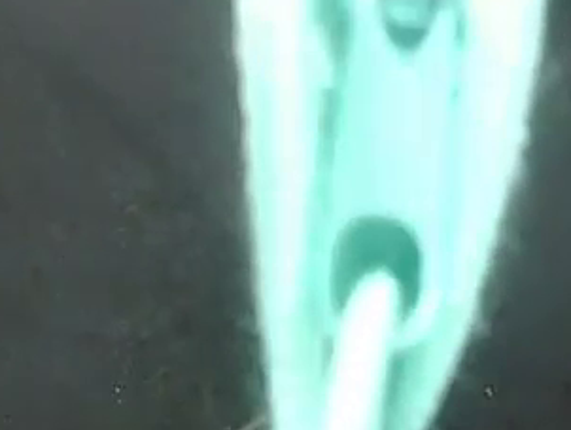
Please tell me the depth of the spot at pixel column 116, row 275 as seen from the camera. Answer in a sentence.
Looking through the camera, the spot at pixel column 116, row 275 is about 279 mm away.

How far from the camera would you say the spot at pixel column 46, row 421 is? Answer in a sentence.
The distance from the camera to the spot at pixel column 46, row 421 is 247 mm.

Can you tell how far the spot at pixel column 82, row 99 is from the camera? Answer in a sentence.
The estimated depth of the spot at pixel column 82, row 99 from the camera is 322 mm.

